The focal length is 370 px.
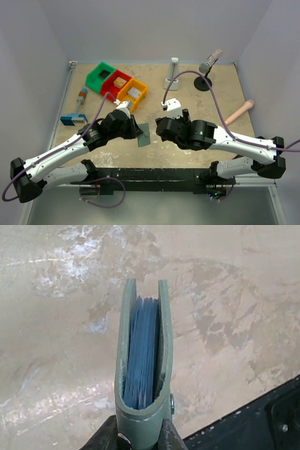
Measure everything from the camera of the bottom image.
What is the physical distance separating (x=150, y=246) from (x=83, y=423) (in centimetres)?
17.2

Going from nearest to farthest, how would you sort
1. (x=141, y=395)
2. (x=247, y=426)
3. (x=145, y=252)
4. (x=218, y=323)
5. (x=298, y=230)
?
(x=141, y=395) < (x=145, y=252) < (x=218, y=323) < (x=247, y=426) < (x=298, y=230)

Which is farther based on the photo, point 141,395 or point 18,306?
point 18,306

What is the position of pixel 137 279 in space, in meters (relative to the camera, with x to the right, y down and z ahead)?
(-0.011, -0.053, 0.340)

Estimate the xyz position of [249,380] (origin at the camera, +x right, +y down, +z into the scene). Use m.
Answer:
(0.120, 0.052, 0.431)

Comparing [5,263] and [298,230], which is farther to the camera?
[298,230]

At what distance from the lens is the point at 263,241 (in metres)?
0.429

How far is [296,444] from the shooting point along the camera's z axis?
1.564 ft

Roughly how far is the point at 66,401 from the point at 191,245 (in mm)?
195

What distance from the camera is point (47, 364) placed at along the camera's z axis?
11.73 inches

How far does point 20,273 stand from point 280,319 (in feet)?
1.036

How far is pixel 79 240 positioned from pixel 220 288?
0.534 feet

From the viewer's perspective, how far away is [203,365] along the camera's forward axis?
1.275ft

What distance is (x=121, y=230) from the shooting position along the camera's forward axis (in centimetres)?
32.9

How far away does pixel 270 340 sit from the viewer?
0.447m

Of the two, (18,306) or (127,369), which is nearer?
(127,369)

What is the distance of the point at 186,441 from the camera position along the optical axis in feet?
1.245

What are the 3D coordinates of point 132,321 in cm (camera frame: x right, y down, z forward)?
(-0.7, -0.6, 13.9)

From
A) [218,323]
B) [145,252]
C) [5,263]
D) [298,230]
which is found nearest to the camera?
[5,263]

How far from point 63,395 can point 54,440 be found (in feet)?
0.126

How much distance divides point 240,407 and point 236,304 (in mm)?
121

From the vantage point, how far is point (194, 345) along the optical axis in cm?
38.1

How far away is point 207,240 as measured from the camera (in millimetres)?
384
